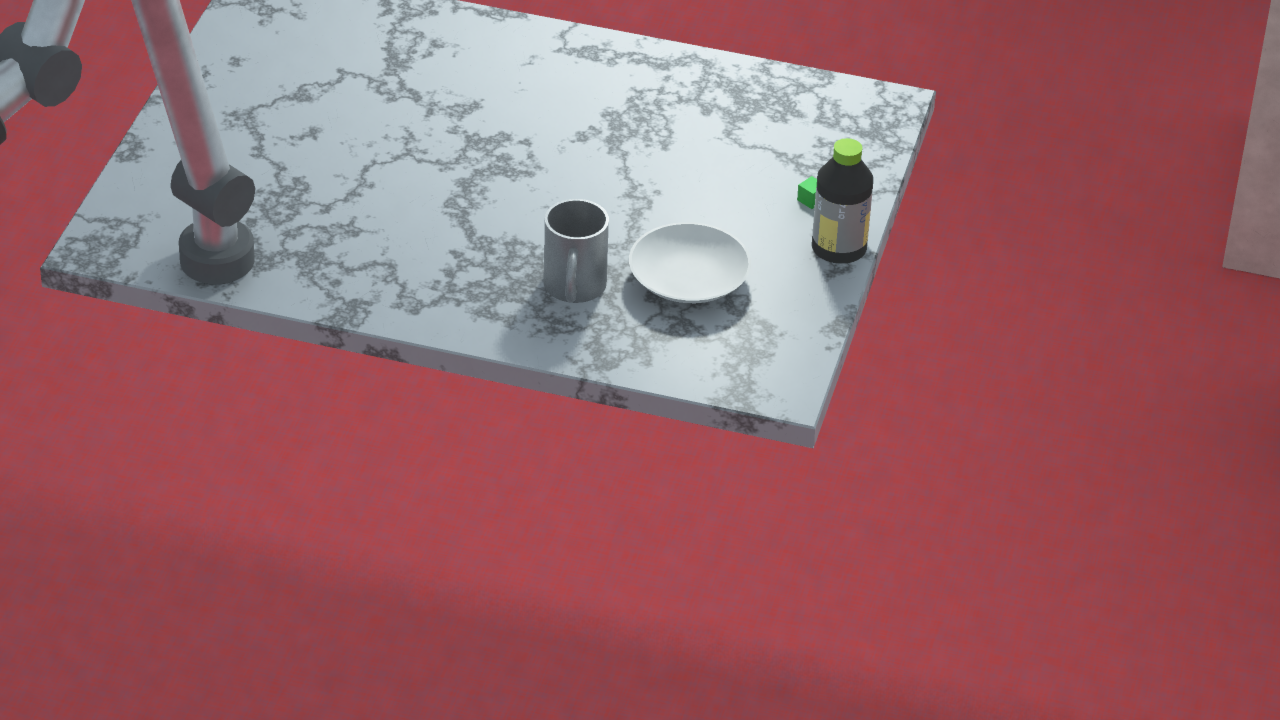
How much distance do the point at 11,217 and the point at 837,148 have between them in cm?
184.9

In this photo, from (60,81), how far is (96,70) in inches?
83.16

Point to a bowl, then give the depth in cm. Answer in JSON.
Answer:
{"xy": [689, 262], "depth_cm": 377.0}

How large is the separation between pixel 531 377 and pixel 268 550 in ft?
3.68

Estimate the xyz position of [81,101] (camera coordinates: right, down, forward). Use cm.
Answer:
(-85.2, -39.4, 539.3)

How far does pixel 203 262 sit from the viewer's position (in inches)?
145.72

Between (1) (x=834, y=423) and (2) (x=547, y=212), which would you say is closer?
(2) (x=547, y=212)

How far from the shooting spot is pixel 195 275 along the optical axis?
146.34 inches

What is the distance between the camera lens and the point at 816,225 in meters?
3.77

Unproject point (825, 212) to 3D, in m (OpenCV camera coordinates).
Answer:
(0.197, -0.156, 3.747)

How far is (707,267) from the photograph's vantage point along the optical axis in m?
3.77

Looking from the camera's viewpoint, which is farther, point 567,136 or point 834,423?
point 834,423

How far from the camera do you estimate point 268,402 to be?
4.89 m

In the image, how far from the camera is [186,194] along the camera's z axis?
144.40 inches

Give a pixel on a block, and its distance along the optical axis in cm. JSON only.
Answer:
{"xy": [807, 192], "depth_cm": 384.3}

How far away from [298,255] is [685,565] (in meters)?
1.08

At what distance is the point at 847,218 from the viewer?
374.2 centimetres

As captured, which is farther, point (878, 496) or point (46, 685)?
point (878, 496)

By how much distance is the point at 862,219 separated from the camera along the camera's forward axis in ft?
12.31
